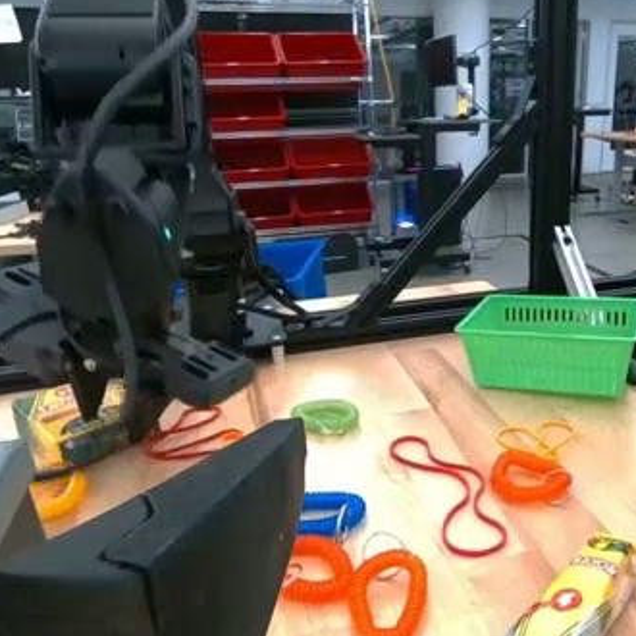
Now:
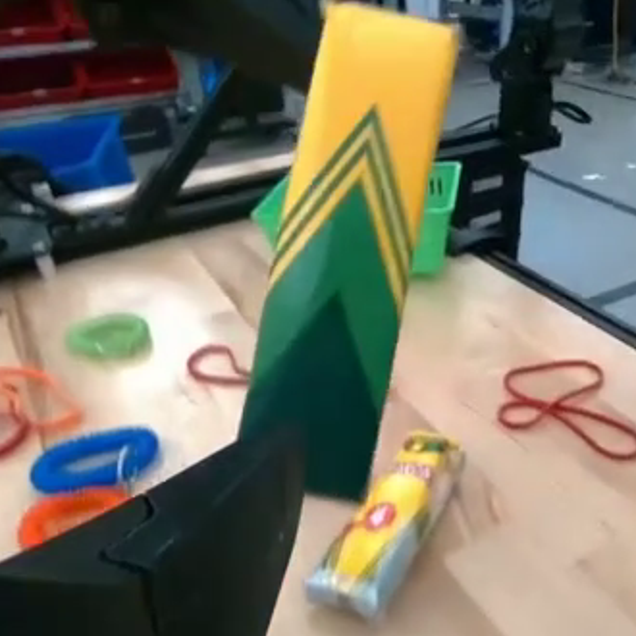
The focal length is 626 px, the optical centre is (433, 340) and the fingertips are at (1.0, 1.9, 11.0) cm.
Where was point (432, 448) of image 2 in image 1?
[616, 548]
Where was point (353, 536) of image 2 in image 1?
[540, 614]
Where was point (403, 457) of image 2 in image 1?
[588, 553]
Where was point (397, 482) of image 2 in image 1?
[583, 573]
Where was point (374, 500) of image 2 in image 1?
[561, 585]
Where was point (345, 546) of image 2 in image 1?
[533, 622]
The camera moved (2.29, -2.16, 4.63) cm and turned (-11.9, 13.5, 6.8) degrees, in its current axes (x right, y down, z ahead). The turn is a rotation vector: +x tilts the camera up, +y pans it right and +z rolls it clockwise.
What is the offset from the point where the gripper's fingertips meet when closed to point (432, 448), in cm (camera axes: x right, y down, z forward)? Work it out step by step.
Same point in image 1: (616, 548)
Lens distortion: small
Without the rotation = (616, 548) rotated by (11.9, -13.5, -6.8) degrees = (473, 393)
Parallax in y = 393 − 448 = -55 px
Pixels from centre = 393 − 340 = 53 px
Depth = (focal length × move down − pixels from centre × move ahead) / parallax = (626 × (-2.16) − 53 × 4.63) / (-55) = (-1352.16 − 245.39) / (-55) = -1597.55 / (-55) = 29.0 cm
Right of the camera = (x − centre x) × depth / focal length = (432 − 433) × 29.0 / 626 = 0.0 cm
Down from the camera = (y − centre y) × depth / focal length = (448 − 340) × 29.0 / 626 = 5.0 cm
From the fingertips = (right, down, depth) − fingertips = (0.0, 5.0, 29.0) − (1.0, 1.9, 11.0) = (-1.0, 3.1, 18.0) cm
Between the fingers? no
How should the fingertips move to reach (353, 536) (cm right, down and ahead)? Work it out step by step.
Same point in image 1: (540, 614)
Lens distortion: small
Without the rotation = (540, 614) rotated by (11.9, -13.5, -6.8) degrees = (411, 462)
Parallax in y = 462 − 536 = -74 px
Pixels from centre = 462 − 340 = 122 px
Depth = (focal length × move down − pixels from centre × move ahead) / parallax = (626 × (-2.16) − 122 × 4.63) / (-74) = (-1352.16 − 564.86) / (-74) = -1917.02 / (-74) = 25.9 cm
Right of the camera = (x − centre x) × depth / focal length = (353 − 433) × 25.9 / 626 = -3.3 cm
Down from the camera = (y − centre y) × depth / focal length = (536 − 340) × 25.9 / 626 = 8.1 cm
From the fingertips = (right, down, depth) − fingertips = (-3.3, 8.1, 25.9) − (1.0, 1.9, 11.0) = (-4.3, 6.2, 14.9) cm
Between the fingers? no
